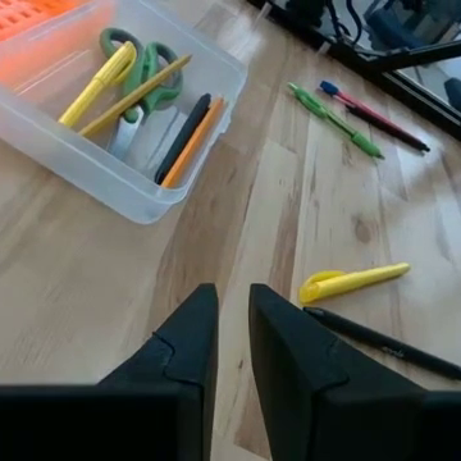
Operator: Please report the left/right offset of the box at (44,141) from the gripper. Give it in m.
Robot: left by 0.095 meters
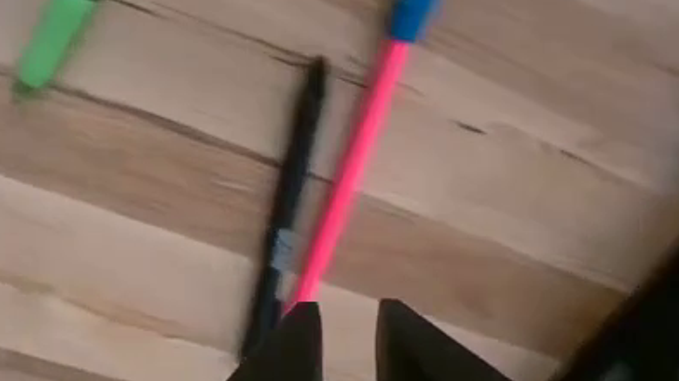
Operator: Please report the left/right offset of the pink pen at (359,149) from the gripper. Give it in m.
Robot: right by 0.013 meters
